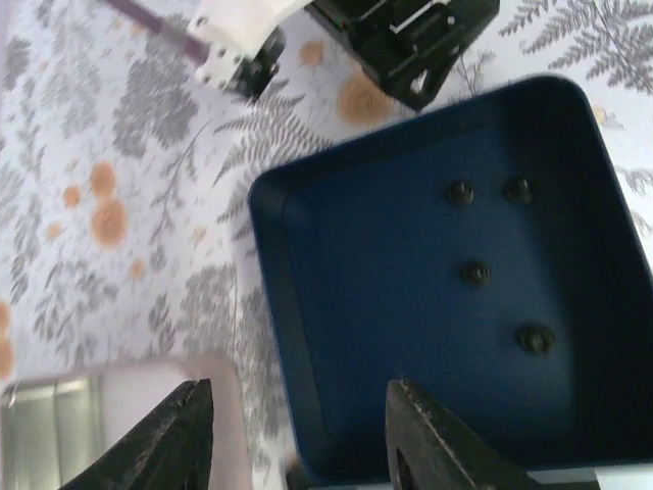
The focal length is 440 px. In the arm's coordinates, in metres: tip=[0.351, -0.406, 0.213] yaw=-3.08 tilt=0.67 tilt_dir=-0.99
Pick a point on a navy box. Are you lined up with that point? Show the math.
Navy box: pixel (366, 307)
Spot straight below the gripper: (416, 336)
Error right in the picture: about -0.031 m
Error up in the picture: about 0.018 m
Picture right, in the arm's axes = (cos(yaw), sin(yaw)) = (cos(-3.08), sin(-3.08)) = (-0.998, -0.062)
Picture up, in the arm's axes = (-sin(yaw), cos(yaw)) = (0.062, -0.998)
Move = error right * picture right + error up * picture up = -0.031 * (-0.998, -0.062) + 0.018 * (0.062, -0.998) = (0.032, -0.016) m
Goal = tip + move = (0.351, -0.406) + (0.032, -0.016) = (0.383, -0.422) m
Length of the move = sqrt(0.032^2 + (-0.016)^2) = 0.036 m
Lined up (within 0.02 m)? 0.036 >= 0.02, so no
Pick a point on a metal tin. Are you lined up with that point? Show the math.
Metal tin: pixel (50, 430)
Spot straight below the gripper: (416, 336)
Error right in the picture: about -0.305 m
Error up in the picture: about -0.082 m
Picture right, in the arm's axes = (cos(yaw), sin(yaw)) = (cos(-3.08), sin(-3.08)) = (-0.998, -0.062)
Picture up, in the arm's axes = (-sin(yaw), cos(yaw)) = (0.062, -0.998)
Move = error right * picture right + error up * picture up = -0.305 * (-0.998, -0.062) + (-0.082) * (0.062, -0.998) = (0.299, 0.101) m
Goal = tip + move = (0.351, -0.406) + (0.299, 0.101) = (0.650, -0.305) m
Length of the move = sqrt(0.299^2 + 0.101^2) = 0.316 m
Lined up (within 0.02 m)? 0.316 >= 0.02, so no
